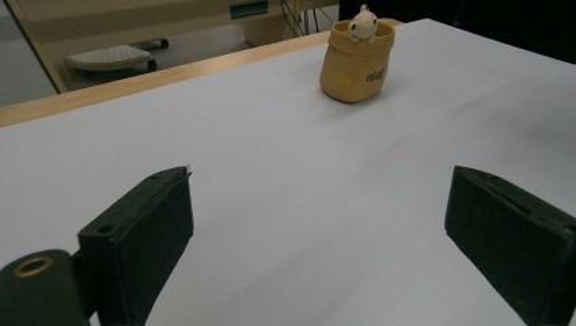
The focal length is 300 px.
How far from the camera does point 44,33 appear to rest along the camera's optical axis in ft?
3.560

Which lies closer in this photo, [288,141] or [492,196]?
[492,196]

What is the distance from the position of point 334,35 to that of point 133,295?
325 millimetres

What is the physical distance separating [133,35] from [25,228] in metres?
1.315

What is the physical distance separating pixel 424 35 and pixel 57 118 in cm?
58.6

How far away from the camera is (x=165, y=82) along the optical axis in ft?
1.420

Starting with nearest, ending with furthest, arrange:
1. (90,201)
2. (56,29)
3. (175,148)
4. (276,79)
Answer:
(90,201) → (175,148) → (276,79) → (56,29)

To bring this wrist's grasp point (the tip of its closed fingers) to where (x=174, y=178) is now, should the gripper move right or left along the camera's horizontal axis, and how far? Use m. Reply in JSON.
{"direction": "left", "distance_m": 0.042}

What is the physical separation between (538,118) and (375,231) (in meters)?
0.277

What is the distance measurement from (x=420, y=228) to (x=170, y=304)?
0.601ft

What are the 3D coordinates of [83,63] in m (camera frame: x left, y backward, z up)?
(1.120, -1.598, 0.546)

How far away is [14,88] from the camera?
1.094 metres

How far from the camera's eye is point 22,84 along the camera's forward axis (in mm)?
1104

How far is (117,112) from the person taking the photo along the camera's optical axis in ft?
1.108

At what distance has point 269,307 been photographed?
0.592 ft

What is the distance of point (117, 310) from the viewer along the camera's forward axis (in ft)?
0.204

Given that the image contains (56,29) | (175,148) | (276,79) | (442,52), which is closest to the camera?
(175,148)

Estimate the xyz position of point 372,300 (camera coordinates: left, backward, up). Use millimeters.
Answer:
(-53, -184, -87)

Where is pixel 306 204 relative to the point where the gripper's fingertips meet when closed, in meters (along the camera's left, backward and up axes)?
(-0.005, -0.128, -0.026)

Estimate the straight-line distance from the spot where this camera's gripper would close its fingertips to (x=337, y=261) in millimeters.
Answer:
112

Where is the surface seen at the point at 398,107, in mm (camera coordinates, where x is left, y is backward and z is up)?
(-133, -356, 66)

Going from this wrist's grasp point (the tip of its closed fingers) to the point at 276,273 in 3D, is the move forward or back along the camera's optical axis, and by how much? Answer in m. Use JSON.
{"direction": "forward", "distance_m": 0.083}

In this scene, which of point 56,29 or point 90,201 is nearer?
point 90,201

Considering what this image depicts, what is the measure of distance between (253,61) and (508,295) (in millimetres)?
480

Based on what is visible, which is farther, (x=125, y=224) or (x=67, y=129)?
(x=67, y=129)

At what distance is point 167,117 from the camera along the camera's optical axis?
33.2 cm

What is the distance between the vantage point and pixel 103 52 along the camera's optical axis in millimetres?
1648
